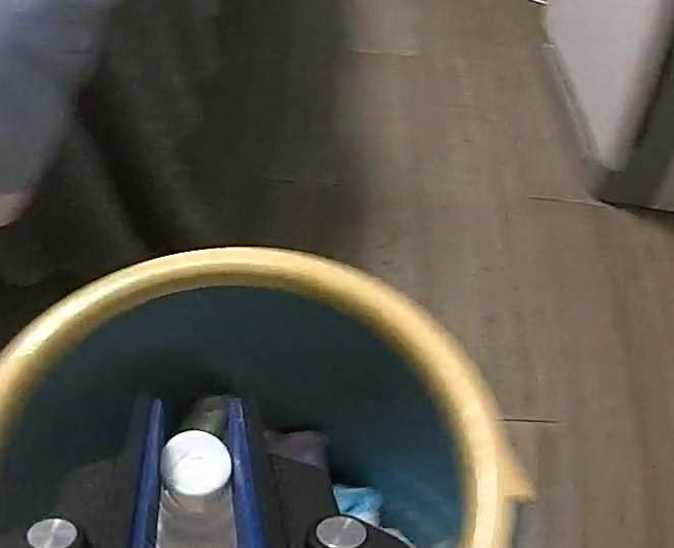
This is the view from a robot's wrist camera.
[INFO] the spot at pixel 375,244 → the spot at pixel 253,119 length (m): 0.268
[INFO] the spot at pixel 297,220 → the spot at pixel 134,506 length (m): 0.649
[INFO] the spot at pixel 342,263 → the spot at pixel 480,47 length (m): 0.536
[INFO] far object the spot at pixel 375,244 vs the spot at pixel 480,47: spot at pixel 480,47
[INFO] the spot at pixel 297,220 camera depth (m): 0.723
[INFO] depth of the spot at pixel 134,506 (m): 0.082
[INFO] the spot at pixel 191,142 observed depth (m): 0.801
